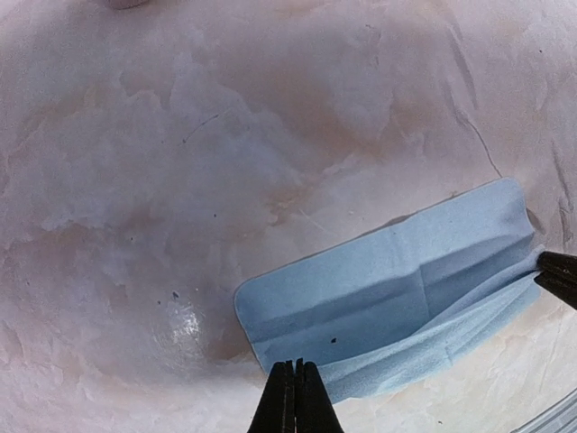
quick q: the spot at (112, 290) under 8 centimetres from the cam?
nope
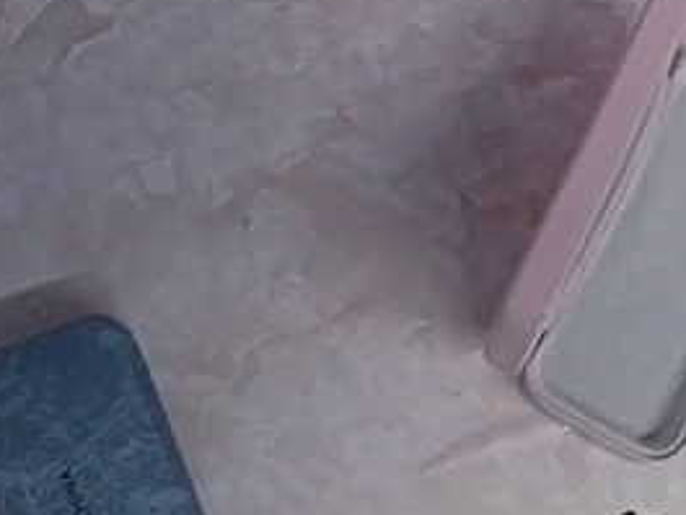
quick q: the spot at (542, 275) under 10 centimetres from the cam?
nope
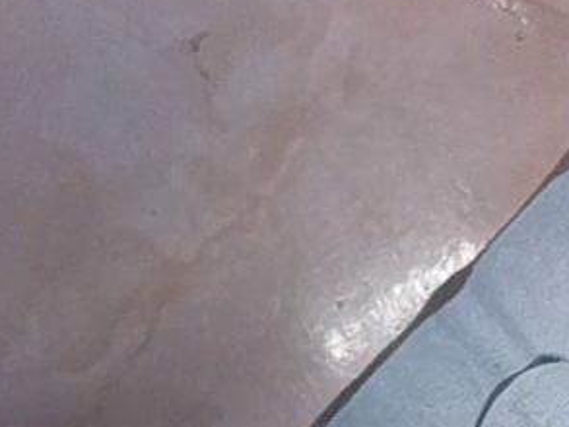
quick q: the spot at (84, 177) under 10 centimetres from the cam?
yep
